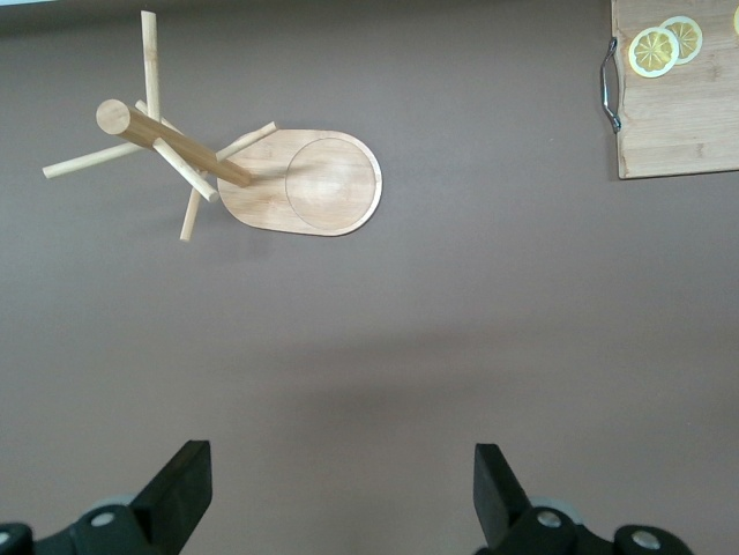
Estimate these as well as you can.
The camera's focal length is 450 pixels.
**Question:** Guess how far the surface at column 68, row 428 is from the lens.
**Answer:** 63.4 cm

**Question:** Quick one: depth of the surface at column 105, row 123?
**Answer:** 31.3 cm

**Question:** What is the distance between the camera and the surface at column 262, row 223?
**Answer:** 59.8 cm

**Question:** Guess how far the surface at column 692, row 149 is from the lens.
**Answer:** 56.4 cm

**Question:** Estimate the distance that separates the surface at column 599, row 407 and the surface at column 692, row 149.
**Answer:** 35.7 cm

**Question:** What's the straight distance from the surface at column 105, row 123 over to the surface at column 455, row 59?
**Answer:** 43.8 cm

